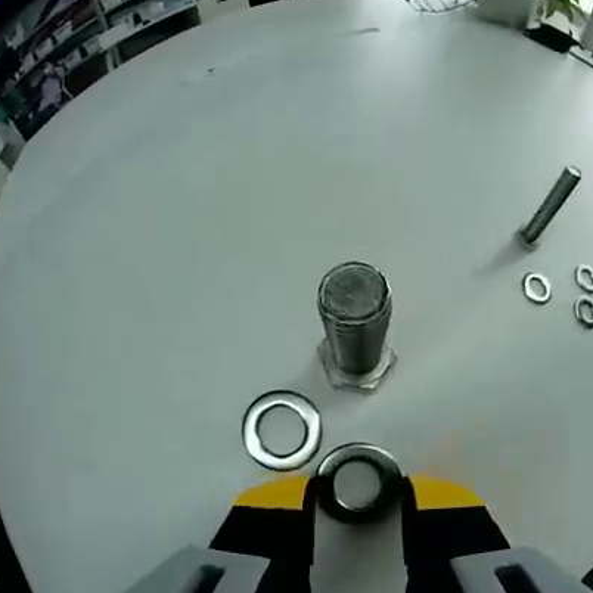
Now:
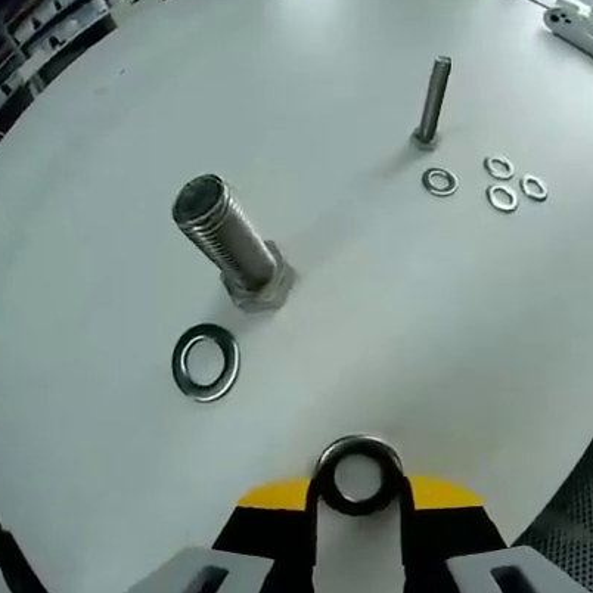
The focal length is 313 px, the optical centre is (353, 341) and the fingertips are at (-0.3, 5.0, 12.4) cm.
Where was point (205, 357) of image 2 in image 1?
[284, 425]
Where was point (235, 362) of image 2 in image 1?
[315, 436]
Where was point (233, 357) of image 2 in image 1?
[314, 431]
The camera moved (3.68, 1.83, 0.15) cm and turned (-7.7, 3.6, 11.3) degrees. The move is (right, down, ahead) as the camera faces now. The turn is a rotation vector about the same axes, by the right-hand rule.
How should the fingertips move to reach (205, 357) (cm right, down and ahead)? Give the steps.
Match in image 1: (284, 425)
Lens distortion: too large to triangulate
Depth ≈ 13.8 cm
Right of the camera ≈ -7.1 cm
Down from the camera ≈ 0.8 cm
From the fingertips = (right, down, depth) − fingertips = (-7.1, 0.8, 13.8) − (-0.3, 5.0, 12.4) = (-6.8, -4.2, 1.4) cm
Between the fingers? no
